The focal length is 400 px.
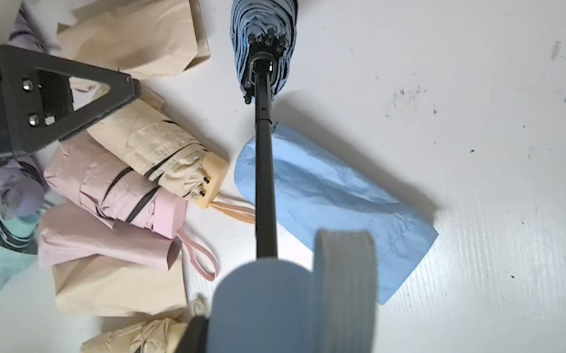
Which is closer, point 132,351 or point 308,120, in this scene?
point 308,120

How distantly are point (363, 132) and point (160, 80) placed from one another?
218mm

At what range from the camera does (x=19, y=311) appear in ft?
1.969

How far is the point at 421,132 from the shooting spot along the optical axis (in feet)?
1.148

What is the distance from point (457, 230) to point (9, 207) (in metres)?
0.487

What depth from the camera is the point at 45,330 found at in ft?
1.919

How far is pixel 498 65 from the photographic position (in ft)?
1.040

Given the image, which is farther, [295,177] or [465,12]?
[295,177]

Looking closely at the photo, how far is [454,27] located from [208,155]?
0.819ft

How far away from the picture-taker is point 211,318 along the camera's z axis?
9.0 centimetres

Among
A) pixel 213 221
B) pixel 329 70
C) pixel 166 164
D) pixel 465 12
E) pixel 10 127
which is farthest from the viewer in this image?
pixel 213 221

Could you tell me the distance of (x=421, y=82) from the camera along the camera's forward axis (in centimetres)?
33.8

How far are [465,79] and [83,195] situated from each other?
39.3 centimetres

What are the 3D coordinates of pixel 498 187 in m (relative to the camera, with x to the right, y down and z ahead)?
(0.178, 0.006, 0.343)

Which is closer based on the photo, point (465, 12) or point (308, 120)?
point (465, 12)

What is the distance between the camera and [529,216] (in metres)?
0.342

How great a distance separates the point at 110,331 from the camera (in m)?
0.533

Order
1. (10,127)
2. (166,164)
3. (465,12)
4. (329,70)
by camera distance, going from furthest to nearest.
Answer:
(166,164) > (329,70) > (465,12) > (10,127)

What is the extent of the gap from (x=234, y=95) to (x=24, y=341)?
498 mm

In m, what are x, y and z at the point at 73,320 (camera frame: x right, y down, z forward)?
(-0.278, 0.173, 0.554)

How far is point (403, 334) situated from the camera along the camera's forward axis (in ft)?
1.334

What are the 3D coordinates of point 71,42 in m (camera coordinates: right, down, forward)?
(-0.231, -0.137, 0.413)

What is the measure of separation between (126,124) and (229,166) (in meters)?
0.114
